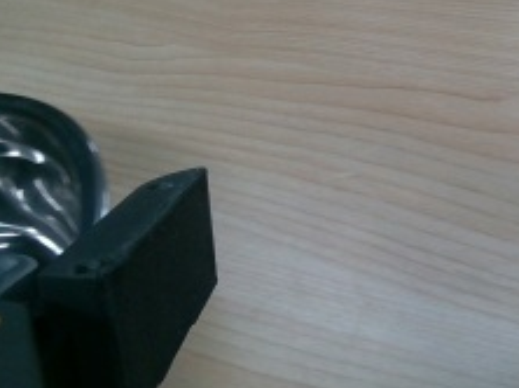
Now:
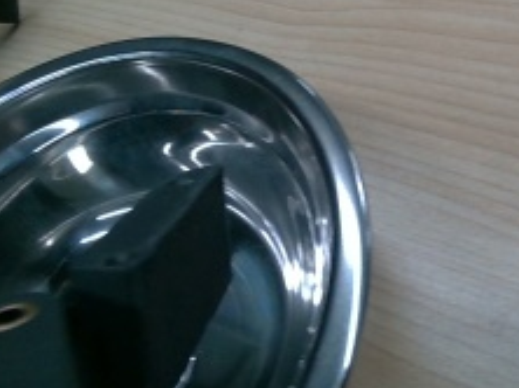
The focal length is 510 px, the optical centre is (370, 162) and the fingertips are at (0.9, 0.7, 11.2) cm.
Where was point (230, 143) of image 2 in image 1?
[38, 180]
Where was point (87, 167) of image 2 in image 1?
out of view
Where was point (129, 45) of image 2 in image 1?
out of view
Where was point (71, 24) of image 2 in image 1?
out of view
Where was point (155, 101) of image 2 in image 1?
out of view
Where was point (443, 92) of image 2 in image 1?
[241, 126]
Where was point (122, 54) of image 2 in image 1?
out of view
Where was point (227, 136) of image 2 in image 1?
[37, 175]
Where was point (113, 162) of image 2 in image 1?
out of view
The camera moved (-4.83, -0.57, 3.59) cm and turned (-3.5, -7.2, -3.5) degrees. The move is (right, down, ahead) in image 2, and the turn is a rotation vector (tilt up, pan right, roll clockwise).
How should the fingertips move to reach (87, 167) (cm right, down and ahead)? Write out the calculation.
Match in image 1: out of view, so can't triangulate
Depth by eye: about 14.8 cm
Right of the camera = (x - centre x) * depth / focal length = (87 - 370) * 14.8 / 510 = -8.2 cm
Down from the camera = (y - centre y) * depth / focal length = (167 - 162) * 14.8 / 510 = 0.1 cm
From the fingertips = (right, down, depth) - fingertips = (-8.2, 0.1, 14.8) - (0.9, 0.7, 11.2) = (-9.1, -0.6, 3.6) cm
Between the fingers? no
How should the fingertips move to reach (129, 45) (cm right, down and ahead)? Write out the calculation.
Match in image 1: out of view, so can't triangulate
Depth by eye: about 14.1 cm
Right of the camera = (x - centre x) * depth / focal length = (129 - 370) * 14.1 / 510 = -6.7 cm
Down from the camera = (y - centre y) * depth / focal length = (45 - 162) * 14.1 / 510 = -3.2 cm
From the fingertips = (right, down, depth) - fingertips = (-6.7, -3.2, 14.1) - (0.9, 0.7, 11.2) = (-7.6, -3.9, 2.9) cm
Between the fingers? no
